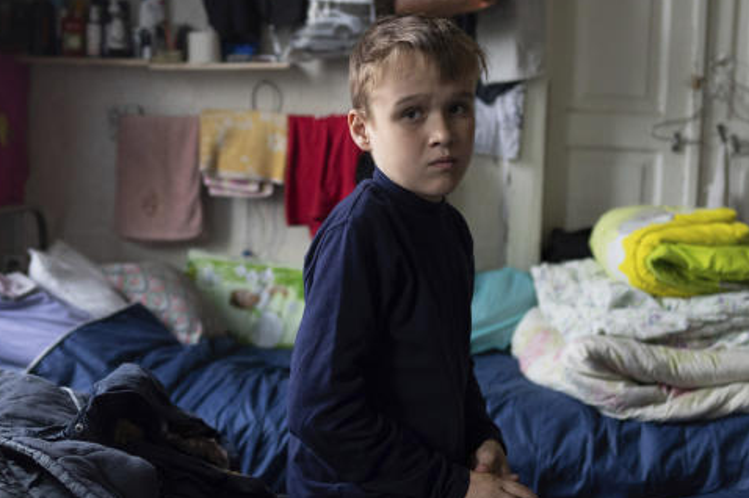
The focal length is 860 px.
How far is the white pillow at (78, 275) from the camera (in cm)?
243.4
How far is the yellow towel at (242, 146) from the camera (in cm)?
297.5
